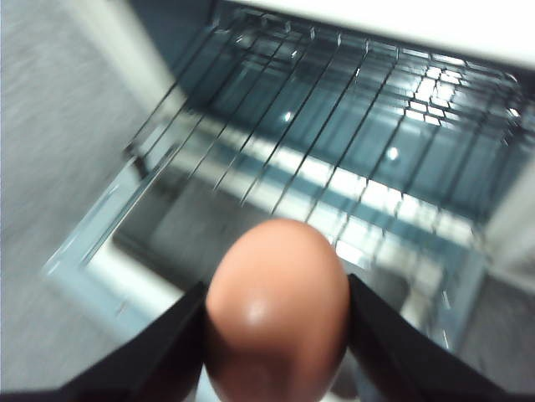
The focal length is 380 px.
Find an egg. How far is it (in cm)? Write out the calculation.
Position in the image: (277, 297)
Endpoints: (206, 310), (349, 310)
Span in the image = 349 − 206 = 143 px
Physical span ≈ 3.8 cm
Depth = focal length × physical span / span in the image = 380 × 3.8 / 143 = 10.1 cm
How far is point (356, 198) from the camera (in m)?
0.285
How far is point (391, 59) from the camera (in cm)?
34.3
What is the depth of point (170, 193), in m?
0.367
